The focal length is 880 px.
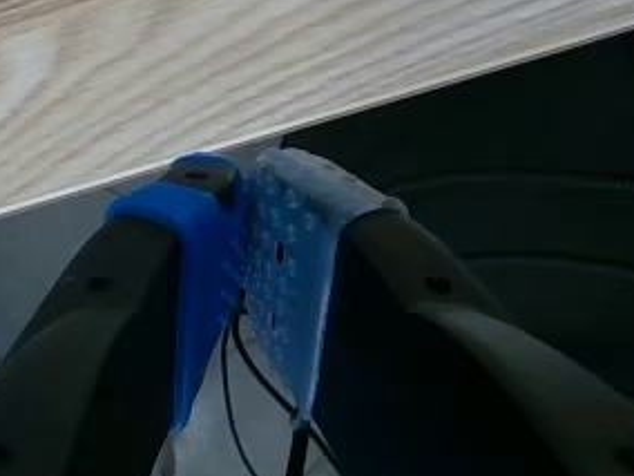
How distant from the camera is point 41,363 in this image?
7.5cm

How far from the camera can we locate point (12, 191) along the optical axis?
173 millimetres

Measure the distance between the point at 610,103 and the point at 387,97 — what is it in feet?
0.837

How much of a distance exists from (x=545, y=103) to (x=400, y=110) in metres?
0.062

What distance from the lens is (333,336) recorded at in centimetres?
10.4

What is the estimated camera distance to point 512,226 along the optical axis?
0.405 meters

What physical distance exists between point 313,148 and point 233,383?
0.553 m

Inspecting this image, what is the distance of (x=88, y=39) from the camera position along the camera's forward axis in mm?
170

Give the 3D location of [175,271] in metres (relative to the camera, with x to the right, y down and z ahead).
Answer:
(-0.016, 0.004, 0.098)

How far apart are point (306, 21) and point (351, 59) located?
1.1cm

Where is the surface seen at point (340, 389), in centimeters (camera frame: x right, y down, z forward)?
(0.2, 1.7, 10.4)

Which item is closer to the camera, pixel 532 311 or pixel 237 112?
pixel 237 112

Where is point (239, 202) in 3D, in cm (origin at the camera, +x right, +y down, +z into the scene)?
(-1.0, -0.5, 11.7)

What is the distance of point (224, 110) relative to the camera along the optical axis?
17.1 cm

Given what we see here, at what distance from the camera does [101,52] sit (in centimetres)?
17.0

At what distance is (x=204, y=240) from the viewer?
0.346 ft

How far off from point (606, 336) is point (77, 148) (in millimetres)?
299

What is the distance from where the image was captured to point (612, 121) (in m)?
0.399

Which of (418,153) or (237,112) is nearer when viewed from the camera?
(237,112)

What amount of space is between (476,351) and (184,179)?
0.046 m
